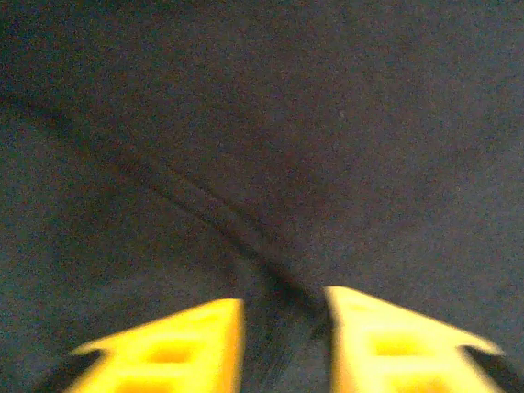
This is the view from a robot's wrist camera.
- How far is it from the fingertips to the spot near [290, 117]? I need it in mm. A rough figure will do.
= 57
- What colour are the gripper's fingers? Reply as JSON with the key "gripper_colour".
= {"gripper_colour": "yellow"}
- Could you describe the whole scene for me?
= The view is filled by a dark, blurry surface that looks like fabric, with a crease or fold running diagonally across it. At the bottom edge, the two fingers of the gripper reach into view.
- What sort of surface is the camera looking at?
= It is looking at a dark surface that appears to be creased cloth.
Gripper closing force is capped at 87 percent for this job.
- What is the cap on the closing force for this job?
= The closing force is capped at 87 percent.
